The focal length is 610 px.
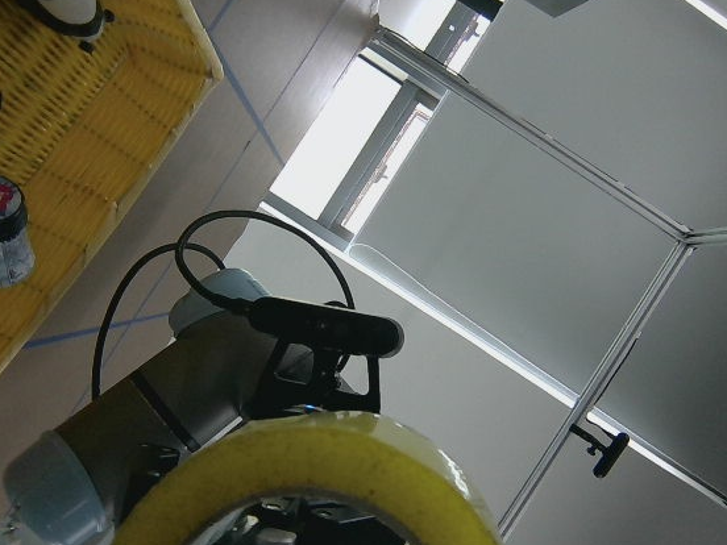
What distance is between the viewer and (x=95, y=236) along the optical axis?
506mm

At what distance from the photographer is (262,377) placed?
13.72 inches

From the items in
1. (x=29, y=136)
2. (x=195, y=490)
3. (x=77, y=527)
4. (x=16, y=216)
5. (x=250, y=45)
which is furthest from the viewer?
(x=250, y=45)

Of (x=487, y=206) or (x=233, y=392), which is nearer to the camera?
(x=233, y=392)

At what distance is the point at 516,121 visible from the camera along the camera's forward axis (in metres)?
1.45

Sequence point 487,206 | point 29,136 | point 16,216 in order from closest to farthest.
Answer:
point 16,216, point 29,136, point 487,206

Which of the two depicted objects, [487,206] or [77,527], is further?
[487,206]

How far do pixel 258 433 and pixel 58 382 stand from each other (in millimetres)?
782

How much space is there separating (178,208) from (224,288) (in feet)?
1.51

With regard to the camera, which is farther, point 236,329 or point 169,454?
point 236,329

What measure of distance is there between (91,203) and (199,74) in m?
0.14

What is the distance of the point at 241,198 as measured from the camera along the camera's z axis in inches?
46.99

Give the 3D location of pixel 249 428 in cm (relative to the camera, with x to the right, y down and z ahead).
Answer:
(-3.4, 4.6, 18.1)

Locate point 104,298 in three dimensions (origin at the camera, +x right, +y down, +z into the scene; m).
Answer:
(-0.345, 0.034, 0.826)

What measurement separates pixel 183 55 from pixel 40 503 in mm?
338

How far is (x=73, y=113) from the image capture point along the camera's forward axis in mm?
490

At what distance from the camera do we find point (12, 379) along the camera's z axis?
27.37 inches

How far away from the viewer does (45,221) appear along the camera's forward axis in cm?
49.3

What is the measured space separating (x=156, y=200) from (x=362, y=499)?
696 mm

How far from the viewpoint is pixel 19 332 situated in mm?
491

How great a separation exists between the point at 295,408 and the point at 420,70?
4.043 feet

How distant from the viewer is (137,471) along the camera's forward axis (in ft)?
0.94

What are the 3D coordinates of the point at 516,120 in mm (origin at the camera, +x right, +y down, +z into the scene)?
(365, -362, 1449)
